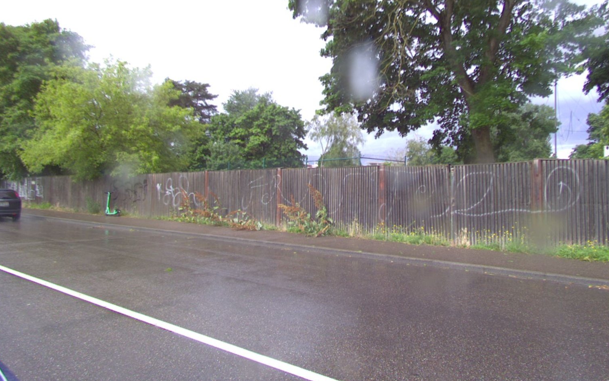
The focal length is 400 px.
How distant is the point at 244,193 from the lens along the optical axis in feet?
49.4

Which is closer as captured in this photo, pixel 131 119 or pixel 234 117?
pixel 131 119

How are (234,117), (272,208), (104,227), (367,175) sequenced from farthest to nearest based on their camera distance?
1. (234,117)
2. (104,227)
3. (272,208)
4. (367,175)

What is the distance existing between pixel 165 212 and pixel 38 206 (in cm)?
1511

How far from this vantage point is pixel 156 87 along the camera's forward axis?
22.7 metres

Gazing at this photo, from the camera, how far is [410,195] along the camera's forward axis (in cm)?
1081

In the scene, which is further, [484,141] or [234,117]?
[234,117]

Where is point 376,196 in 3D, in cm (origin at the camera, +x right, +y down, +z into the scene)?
(208, 17, 1151)

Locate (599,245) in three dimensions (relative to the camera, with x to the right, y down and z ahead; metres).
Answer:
(6.11, 1.10, 8.13)

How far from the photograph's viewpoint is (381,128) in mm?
19600

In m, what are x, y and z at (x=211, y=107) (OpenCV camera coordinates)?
(-18.01, -15.80, 78.49)

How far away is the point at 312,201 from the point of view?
13.0 m

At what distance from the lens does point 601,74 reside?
76.0 ft

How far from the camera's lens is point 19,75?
2922 cm

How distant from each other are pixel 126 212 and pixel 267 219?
31.9ft

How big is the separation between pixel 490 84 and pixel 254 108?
199 feet

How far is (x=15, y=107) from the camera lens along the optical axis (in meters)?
26.9

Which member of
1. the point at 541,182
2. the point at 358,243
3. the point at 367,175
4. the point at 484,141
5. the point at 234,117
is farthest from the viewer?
the point at 234,117

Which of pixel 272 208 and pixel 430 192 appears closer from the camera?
pixel 430 192

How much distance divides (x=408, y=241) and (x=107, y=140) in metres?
15.8

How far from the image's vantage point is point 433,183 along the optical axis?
10340 mm

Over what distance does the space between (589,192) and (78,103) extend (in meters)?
20.7

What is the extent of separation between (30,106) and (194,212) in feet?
64.0
